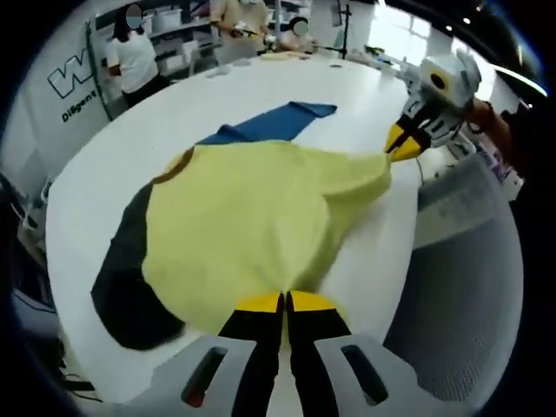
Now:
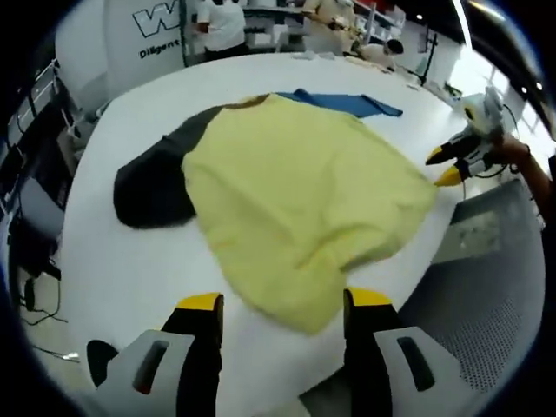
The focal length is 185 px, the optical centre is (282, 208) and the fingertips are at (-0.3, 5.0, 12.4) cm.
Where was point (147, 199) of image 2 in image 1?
[133, 320]
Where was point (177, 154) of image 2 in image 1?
[134, 266]
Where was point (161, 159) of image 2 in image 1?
[123, 277]
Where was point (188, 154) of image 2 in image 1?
[144, 261]
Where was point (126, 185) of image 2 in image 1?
[108, 310]
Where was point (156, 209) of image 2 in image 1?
[147, 328]
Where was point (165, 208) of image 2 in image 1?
[153, 325]
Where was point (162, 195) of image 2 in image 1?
[144, 313]
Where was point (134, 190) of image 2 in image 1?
[118, 314]
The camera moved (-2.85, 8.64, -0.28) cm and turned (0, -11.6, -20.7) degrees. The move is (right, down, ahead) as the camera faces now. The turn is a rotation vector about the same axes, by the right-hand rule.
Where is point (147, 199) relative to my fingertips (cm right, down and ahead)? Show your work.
Same point in image 1: (133, 320)
Lens distortion: too large to triangulate
Depth by eye ≈ 19.0 cm
Right of the camera ≈ -17.2 cm
Down from the camera ≈ -1.1 cm
Offset = (right, down, depth) - fingertips = (-17.2, -1.1, 19.0) - (-0.3, 5.0, 12.4) = (-16.9, -6.1, 6.6) cm
Between the fingers? no
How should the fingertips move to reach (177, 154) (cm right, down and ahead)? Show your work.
Same point in image 1: (134, 266)
Lens distortion: too large to triangulate
Depth by eye ≈ 22.4 cm
Right of the camera ≈ -14.8 cm
Down from the camera ≈ -7.7 cm
Offset = (right, down, depth) - fingertips = (-14.8, -7.7, 22.4) - (-0.3, 5.0, 12.4) = (-14.5, -12.7, 10.0) cm
Between the fingers? no
